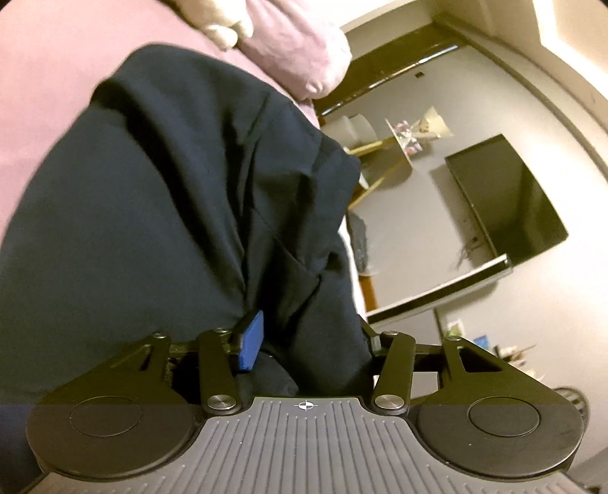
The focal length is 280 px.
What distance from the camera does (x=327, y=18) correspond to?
67.7 cm

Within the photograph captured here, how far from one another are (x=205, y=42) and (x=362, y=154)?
2.034 m

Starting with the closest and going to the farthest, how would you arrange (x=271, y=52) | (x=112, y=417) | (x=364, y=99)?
1. (x=112, y=417)
2. (x=271, y=52)
3. (x=364, y=99)

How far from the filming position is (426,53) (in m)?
2.560

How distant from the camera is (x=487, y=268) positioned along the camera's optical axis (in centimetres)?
129.2

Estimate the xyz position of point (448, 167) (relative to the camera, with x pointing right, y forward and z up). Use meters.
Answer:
(1.116, 1.899, 0.636)

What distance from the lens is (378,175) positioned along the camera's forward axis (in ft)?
7.448

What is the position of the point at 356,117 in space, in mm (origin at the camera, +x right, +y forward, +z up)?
(500, 2425, 1247)

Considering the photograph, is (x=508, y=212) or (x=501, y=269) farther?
(x=508, y=212)

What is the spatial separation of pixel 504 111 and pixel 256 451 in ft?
9.169

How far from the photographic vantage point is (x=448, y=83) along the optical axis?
2244 mm

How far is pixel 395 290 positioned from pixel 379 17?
3403 mm

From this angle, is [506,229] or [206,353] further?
[506,229]

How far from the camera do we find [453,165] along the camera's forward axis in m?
1.877

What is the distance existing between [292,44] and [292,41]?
0.033ft

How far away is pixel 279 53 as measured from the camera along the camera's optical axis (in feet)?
2.092

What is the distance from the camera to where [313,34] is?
644 millimetres

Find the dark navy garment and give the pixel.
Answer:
(171, 209)
